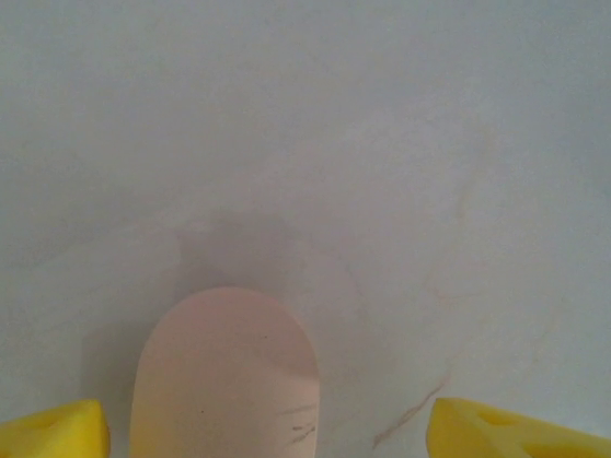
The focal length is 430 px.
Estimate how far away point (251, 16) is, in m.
0.114
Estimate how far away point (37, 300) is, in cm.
11.2
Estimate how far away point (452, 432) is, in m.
0.082
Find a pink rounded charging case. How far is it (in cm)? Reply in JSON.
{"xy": [225, 409], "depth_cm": 9.0}
